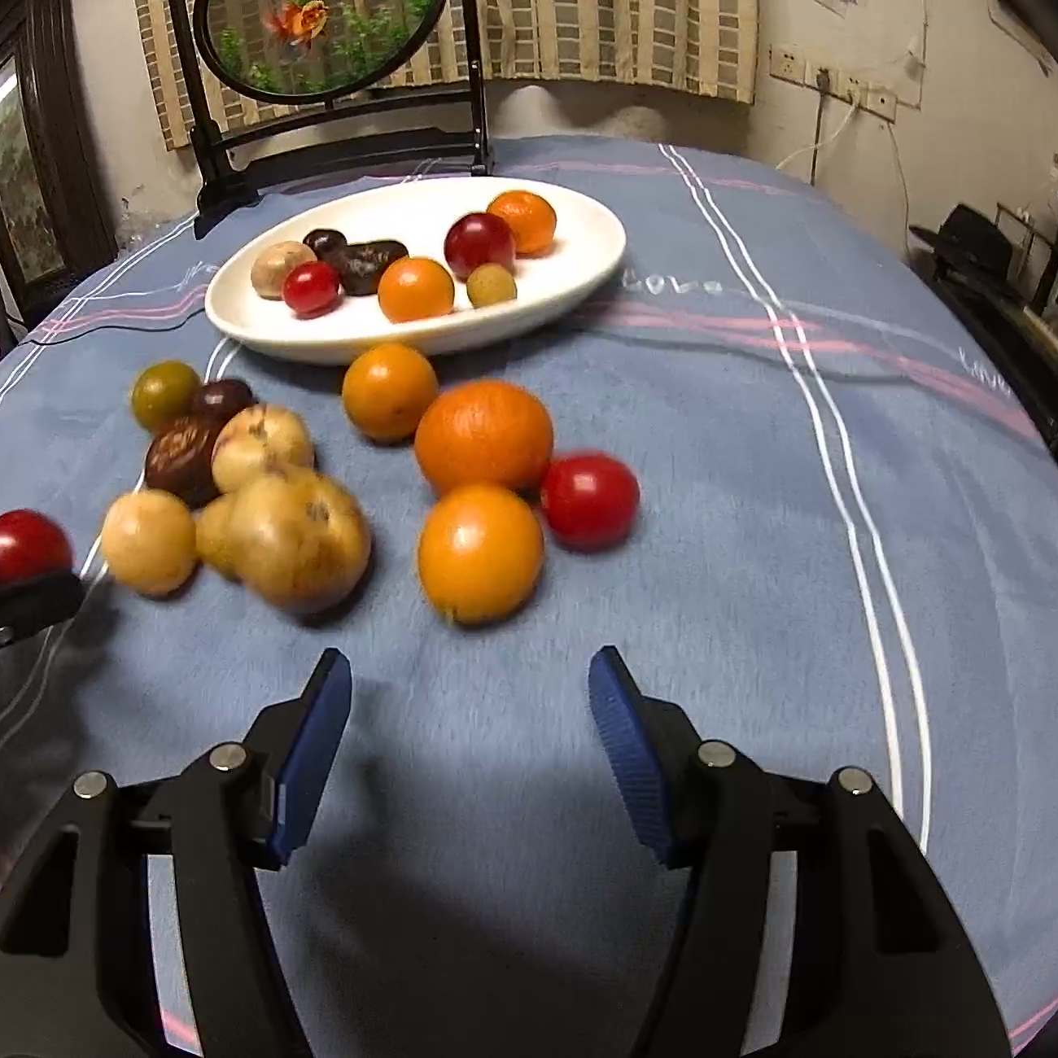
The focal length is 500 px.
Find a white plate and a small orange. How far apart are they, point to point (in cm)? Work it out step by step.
White plate: at (414, 215), depth ~ 33.2 cm
Small orange: at (482, 541), depth ~ 12.8 cm
Gap across the image ~ 25.2 cm
Depth gap = 33.2 - 12.8 = 20.4 cm
Total distance = sqrt(gap across the image**2 + depth gap**2) = sqrt(25.2**2 + 20.4**2) = 32.4 cm
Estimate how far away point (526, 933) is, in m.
0.091
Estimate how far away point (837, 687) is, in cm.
11.7
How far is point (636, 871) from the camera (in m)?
0.098
